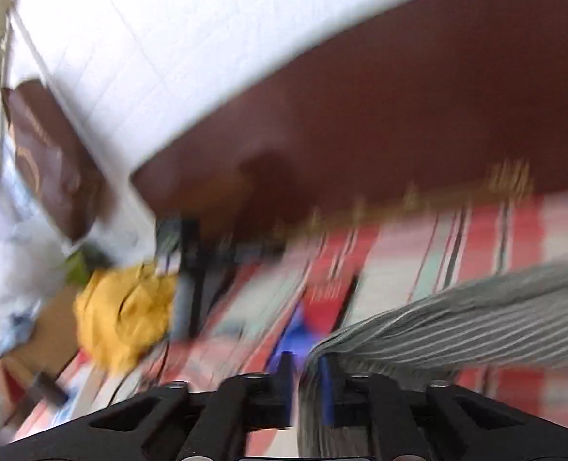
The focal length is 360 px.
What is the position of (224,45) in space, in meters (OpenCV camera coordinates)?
(-0.080, -0.247, 0.431)

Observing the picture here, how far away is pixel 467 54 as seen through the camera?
0.910 ft

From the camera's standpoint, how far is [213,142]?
1.755 feet

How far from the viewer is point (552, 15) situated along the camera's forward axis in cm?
20.5

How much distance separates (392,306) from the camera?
28.9 centimetres

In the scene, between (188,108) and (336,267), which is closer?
(336,267)

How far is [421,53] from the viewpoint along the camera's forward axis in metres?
0.303

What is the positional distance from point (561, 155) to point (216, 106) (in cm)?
43.8

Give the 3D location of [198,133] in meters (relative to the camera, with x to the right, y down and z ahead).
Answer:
(-0.133, -0.153, 0.541)

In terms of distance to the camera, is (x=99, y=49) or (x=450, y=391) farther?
(x=99, y=49)

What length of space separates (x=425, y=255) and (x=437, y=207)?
83 millimetres

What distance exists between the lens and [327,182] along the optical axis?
1.526 feet

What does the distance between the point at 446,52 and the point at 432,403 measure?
0.321m

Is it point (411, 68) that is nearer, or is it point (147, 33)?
point (411, 68)

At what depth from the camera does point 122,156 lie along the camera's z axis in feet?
2.305

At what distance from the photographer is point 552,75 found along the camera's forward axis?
0.782 feet

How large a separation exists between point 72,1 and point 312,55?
0.527 metres

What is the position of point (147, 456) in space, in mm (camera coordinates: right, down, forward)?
(-28, 43, 57)

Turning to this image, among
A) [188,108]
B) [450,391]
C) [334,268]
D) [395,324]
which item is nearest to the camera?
[450,391]

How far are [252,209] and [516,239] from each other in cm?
40.1

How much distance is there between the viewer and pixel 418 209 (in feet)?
1.280

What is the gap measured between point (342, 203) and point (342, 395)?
39.0 cm

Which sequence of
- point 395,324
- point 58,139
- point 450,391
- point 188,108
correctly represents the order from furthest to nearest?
point 58,139 > point 188,108 > point 395,324 > point 450,391
